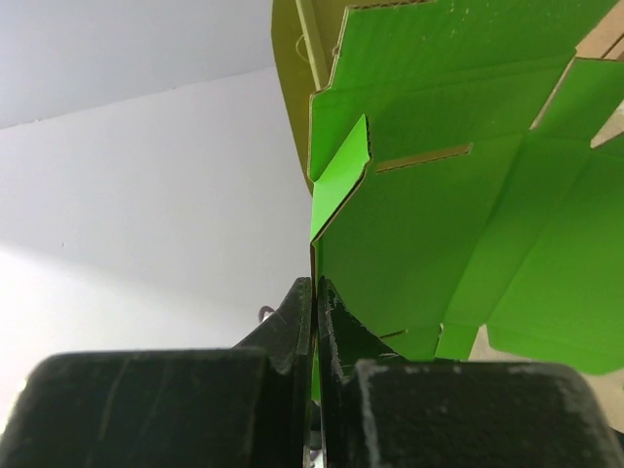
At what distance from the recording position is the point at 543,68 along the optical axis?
0.135 m

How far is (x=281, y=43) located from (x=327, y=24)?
0.352m

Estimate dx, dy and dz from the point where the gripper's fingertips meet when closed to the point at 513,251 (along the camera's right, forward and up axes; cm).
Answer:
(9.6, 3.7, 1.2)

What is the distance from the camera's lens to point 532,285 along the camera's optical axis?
0.191m

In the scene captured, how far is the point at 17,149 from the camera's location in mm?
800

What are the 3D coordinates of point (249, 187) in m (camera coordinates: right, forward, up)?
(-0.154, 0.837, 0.114)

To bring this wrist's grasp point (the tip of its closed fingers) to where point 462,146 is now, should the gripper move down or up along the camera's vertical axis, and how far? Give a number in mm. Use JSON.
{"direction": "up", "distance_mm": 54}

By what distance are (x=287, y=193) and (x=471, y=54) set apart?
0.733m

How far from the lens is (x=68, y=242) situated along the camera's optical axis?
790 millimetres

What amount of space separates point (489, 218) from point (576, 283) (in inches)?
2.06

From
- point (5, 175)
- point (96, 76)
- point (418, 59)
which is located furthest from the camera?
point (5, 175)

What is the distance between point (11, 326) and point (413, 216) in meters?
0.909

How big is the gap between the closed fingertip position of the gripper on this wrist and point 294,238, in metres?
0.684

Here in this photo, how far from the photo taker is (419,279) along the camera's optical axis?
190 millimetres

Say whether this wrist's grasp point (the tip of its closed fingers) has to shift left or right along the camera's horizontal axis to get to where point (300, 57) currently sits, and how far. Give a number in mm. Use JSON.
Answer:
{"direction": "left", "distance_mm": 31}

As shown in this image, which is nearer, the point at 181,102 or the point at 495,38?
the point at 495,38

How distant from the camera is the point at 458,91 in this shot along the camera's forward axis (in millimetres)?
127

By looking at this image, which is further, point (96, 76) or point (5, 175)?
point (5, 175)

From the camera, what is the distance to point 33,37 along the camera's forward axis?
0.601 metres

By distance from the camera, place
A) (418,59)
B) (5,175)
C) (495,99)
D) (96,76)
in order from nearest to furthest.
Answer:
(418,59) < (495,99) < (96,76) < (5,175)

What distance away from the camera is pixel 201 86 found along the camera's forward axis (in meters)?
0.851

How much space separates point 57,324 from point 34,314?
0.048 meters

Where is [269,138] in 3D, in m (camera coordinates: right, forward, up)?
(-0.111, 0.850, 0.224)

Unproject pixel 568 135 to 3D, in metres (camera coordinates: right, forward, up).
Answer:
(0.101, 0.154, 0.043)

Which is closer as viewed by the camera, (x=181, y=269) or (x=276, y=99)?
(x=181, y=269)

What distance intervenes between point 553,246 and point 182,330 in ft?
2.474

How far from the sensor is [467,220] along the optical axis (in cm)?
17.7
